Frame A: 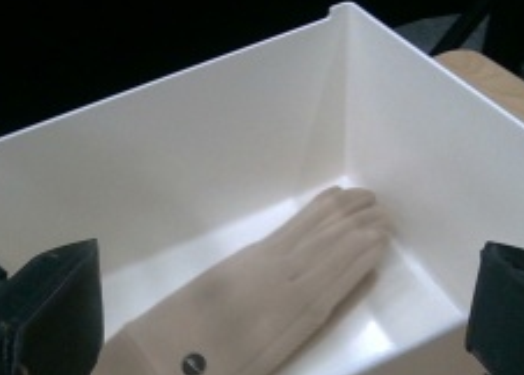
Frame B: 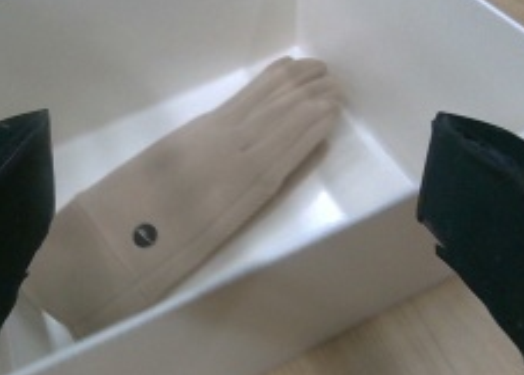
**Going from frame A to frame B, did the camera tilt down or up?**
Down.

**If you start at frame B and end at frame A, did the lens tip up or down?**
Up.

